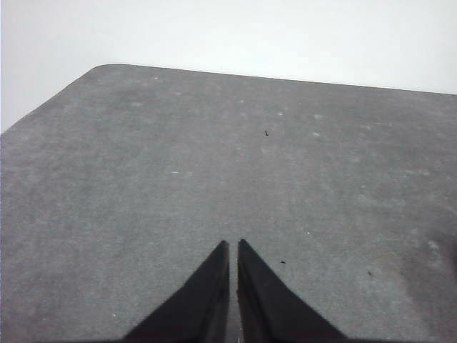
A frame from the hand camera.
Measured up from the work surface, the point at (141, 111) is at 0.0 centimeters.
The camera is 20.8 centimeters above the work surface.
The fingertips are 11.7 centimeters off the work surface.
